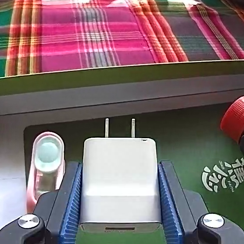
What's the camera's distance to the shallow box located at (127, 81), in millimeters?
Looks like 179 mm.
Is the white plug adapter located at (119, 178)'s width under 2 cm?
no
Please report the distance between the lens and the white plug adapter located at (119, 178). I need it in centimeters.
I'd estimate 10.4 cm.
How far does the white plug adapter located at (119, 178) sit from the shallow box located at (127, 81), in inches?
I get 3.4 in.
